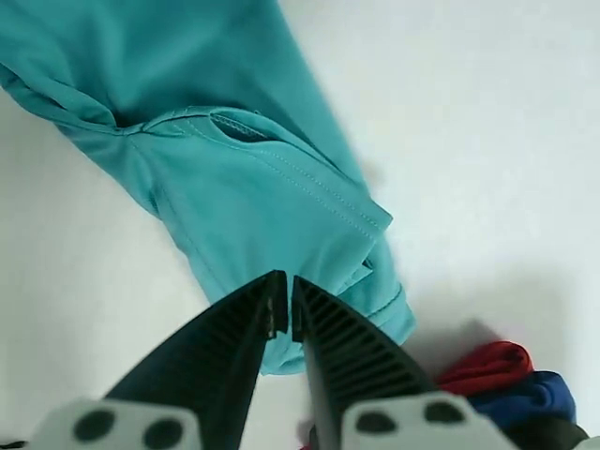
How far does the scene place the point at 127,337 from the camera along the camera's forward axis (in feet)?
0.784

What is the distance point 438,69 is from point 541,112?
66mm

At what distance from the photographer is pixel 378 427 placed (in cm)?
7.2

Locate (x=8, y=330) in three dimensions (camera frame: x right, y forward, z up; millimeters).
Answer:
(-163, 229, -57)

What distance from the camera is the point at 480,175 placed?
0.796 feet

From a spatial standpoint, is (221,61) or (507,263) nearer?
(221,61)

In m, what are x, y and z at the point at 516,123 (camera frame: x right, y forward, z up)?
(0.115, 0.237, 0.057)

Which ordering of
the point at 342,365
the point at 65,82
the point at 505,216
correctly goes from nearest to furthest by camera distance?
the point at 342,365 < the point at 65,82 < the point at 505,216

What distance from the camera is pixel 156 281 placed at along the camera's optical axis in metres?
0.233

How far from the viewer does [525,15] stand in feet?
0.730

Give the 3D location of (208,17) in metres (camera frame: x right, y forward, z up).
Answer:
(-0.049, 0.203, 0.099)

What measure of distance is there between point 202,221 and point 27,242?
90 mm

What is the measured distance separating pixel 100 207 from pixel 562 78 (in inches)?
10.17

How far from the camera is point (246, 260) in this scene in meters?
0.230

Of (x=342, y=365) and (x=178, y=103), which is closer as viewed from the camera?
(x=342, y=365)

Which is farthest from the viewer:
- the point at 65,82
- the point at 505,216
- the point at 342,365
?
the point at 505,216

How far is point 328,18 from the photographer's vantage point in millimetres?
210

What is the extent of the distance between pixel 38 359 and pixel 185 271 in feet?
0.313

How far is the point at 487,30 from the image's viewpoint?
0.222m

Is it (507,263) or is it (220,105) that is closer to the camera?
(220,105)

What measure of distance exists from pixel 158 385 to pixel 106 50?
0.175 metres

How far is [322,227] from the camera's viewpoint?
229 mm

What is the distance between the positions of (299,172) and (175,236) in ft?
0.243
